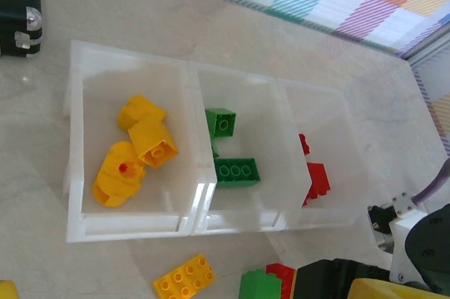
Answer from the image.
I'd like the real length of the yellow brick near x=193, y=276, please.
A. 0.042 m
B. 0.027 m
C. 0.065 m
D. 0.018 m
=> C.
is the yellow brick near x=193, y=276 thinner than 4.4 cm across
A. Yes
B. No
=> A.
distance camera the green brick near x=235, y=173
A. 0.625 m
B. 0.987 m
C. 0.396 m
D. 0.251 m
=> C.
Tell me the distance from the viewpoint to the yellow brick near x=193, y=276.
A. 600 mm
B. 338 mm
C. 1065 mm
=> B.
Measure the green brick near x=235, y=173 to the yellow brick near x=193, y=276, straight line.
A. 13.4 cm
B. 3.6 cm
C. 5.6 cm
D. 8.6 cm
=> A.
